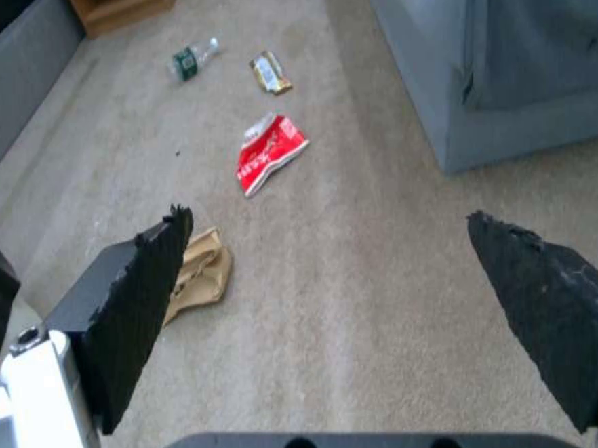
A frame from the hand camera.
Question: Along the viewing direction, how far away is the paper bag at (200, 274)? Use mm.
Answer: 555

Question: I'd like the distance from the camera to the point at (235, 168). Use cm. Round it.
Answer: 75

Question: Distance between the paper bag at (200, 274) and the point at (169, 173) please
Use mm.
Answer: 332

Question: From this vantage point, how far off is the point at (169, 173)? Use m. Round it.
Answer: 0.81

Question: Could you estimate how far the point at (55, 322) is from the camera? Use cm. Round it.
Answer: 7

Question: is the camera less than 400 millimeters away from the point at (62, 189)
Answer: No

